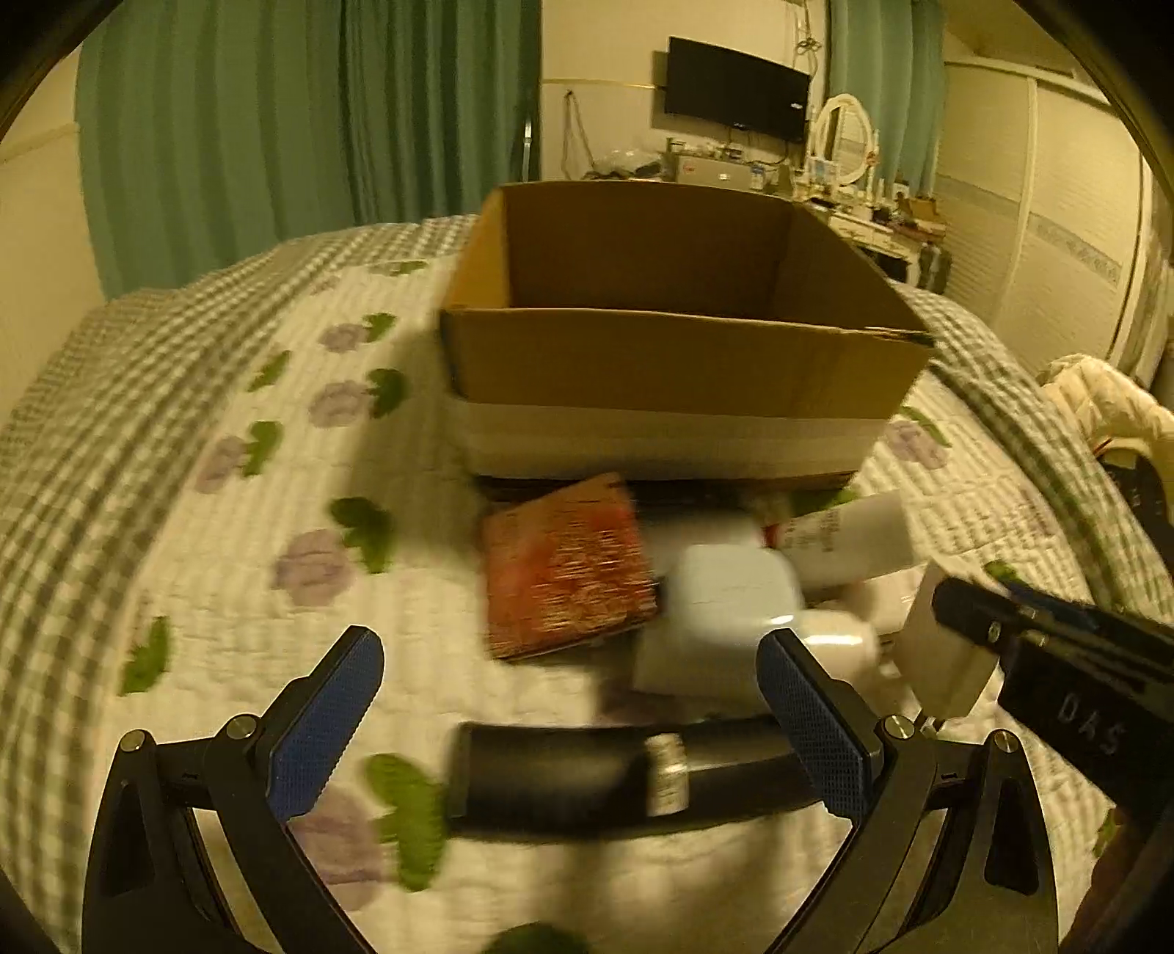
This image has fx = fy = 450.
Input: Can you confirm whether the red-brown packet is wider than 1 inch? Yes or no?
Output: yes
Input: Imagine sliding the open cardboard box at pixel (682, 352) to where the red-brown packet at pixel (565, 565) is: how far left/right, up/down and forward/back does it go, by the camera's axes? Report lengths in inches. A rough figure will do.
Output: left 2 inches, down 3 inches, forward 1 inch
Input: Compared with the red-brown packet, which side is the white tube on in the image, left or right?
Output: right
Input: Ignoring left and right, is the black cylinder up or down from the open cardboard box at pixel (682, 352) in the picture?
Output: down
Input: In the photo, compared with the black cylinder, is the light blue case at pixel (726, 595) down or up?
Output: up
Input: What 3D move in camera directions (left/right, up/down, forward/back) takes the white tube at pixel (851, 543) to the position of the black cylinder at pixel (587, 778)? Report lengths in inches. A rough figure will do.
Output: left 4 inches, down 3 inches, back 1 inch
